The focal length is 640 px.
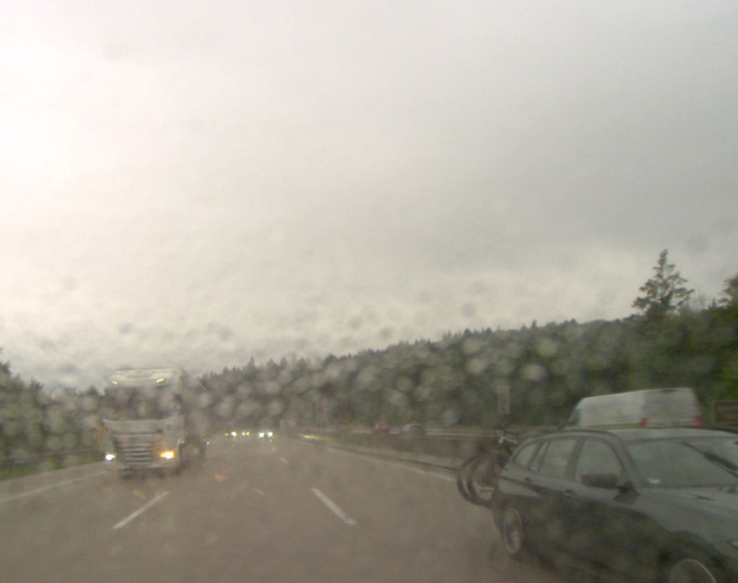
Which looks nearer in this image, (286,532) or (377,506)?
(286,532)

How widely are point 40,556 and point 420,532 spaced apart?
5.54m

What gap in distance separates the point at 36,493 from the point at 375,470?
11.5 metres

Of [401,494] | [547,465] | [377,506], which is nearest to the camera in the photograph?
[547,465]

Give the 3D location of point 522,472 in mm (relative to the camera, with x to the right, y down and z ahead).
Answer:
(2049, 2522, 9093)

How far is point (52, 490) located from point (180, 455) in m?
5.10

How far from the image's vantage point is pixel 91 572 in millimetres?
6555

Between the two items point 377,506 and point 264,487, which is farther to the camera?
point 264,487

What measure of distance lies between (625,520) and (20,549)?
7639 mm

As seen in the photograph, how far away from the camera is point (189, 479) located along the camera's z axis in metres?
19.8

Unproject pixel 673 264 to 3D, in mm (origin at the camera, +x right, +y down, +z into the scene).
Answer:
(36497, -2091, 92059)

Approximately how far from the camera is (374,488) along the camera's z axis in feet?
52.6

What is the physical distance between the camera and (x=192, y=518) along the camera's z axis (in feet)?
35.9

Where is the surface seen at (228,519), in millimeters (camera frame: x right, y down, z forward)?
(-2567, 4084, 10846)

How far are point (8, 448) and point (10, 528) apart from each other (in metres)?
23.1

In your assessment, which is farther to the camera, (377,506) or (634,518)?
(377,506)

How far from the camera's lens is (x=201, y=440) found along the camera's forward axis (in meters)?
29.7

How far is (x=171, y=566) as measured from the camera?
7.03m

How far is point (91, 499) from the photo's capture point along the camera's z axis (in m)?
14.2

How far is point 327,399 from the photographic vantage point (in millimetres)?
65809

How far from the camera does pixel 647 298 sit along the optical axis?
90654mm

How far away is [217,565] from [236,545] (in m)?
1.24

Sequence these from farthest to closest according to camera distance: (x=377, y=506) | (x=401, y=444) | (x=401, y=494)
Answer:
(x=401, y=444)
(x=401, y=494)
(x=377, y=506)
